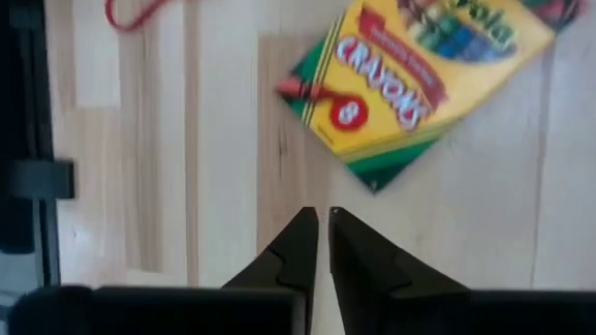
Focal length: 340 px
In three-dimensional space, how far apart are the surface at (403,100) and the surface at (528,271)? (Unit: centimeters) No need to be exact.
10
Does the surface at (528,271) lie farther from the camera than the surface at (70,82)?
no
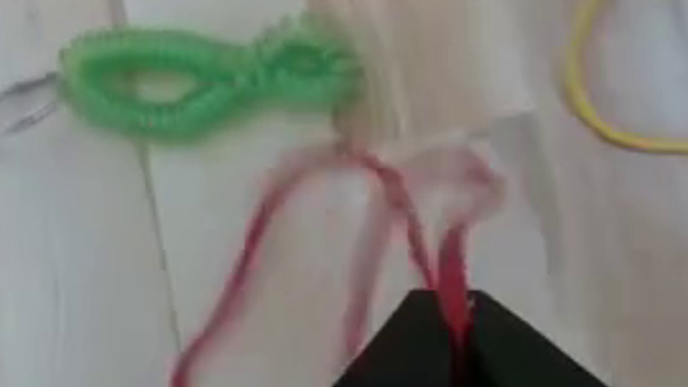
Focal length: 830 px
In three-dimensional space, how far apart are the surface at (256,156) and the surface at (284,113)? (Unit: centimeters) No need to be exact.
1
Does the surface at (439,304) lie farther from the camera than the surface at (628,202)?
no
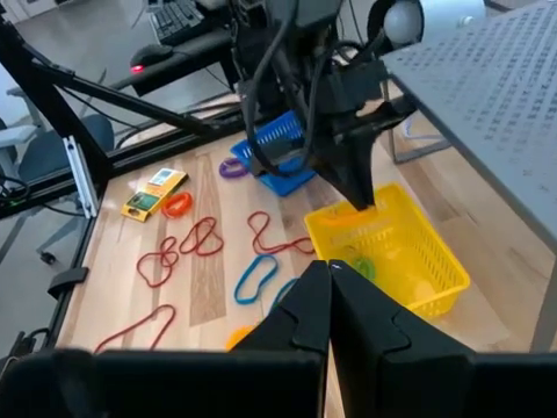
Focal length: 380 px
In three-dimensional space, how far apart are the surface at (218,331) and the surface at (539,65)? (Unit: centimeters) No need to be exact.
41
Does the surface at (218,331) lie farther from the camera than the surface at (539,65)?
yes
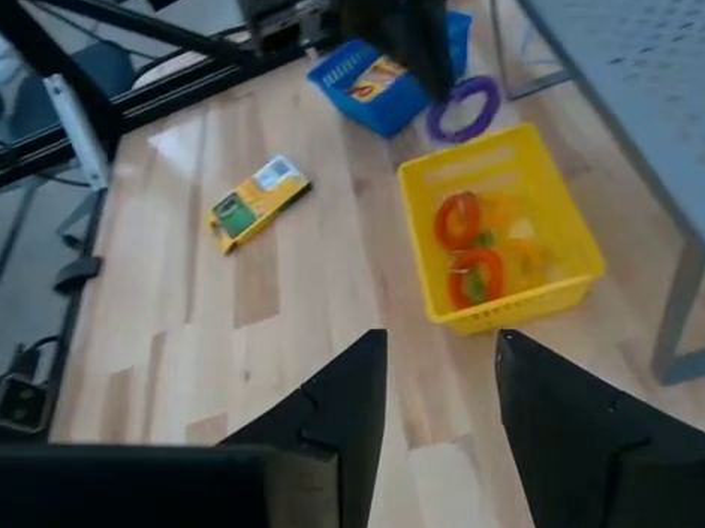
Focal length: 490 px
In three-dimensional space, how far apart are the surface at (365,437) and the surface at (701,42)? (Unit: centimeters) No need to be exact.
27
Does the surface at (424,374) lie farther from the camera than the surface at (273,292)?
no
